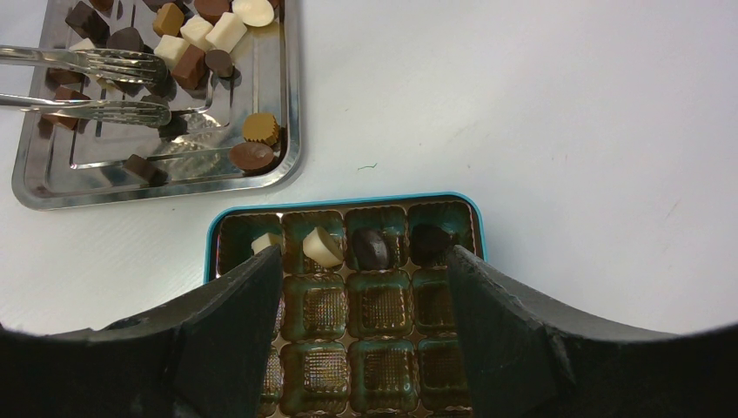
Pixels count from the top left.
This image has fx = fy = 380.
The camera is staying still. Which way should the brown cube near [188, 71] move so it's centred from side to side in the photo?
right
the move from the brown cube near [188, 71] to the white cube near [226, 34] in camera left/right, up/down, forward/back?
2.9 cm right, 4.0 cm up and 1.4 cm forward
